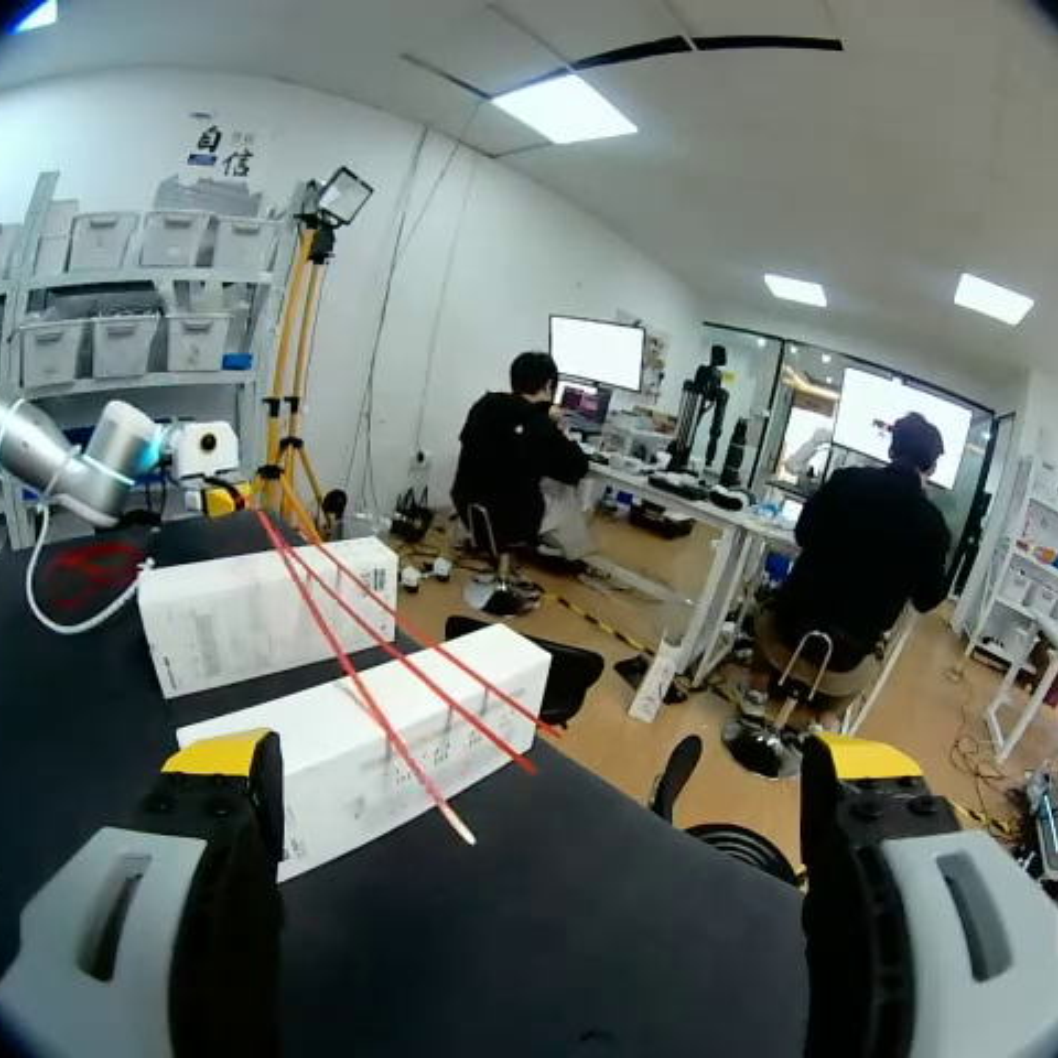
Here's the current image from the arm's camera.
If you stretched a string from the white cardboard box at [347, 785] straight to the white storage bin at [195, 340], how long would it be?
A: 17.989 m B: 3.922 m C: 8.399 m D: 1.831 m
D: 1.831 m

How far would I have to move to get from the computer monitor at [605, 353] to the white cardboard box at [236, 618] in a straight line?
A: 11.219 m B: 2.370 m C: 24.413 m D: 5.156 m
B: 2.370 m

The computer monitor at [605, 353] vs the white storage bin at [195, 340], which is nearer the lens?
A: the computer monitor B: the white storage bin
B: the white storage bin

